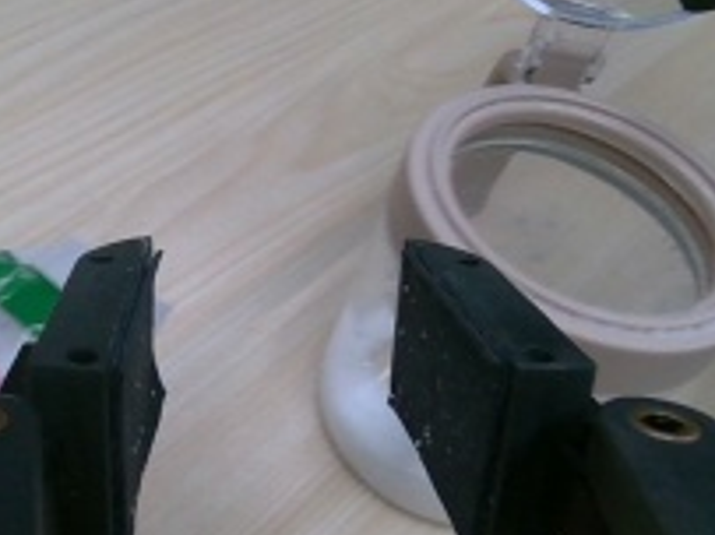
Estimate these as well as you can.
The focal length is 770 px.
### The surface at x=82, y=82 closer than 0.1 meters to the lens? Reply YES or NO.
NO

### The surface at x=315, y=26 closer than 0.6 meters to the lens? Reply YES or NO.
YES

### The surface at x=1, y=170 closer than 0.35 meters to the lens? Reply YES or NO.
YES

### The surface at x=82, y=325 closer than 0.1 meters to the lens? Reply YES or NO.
YES

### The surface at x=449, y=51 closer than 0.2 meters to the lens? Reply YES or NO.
NO

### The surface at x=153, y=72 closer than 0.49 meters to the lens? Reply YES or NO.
YES

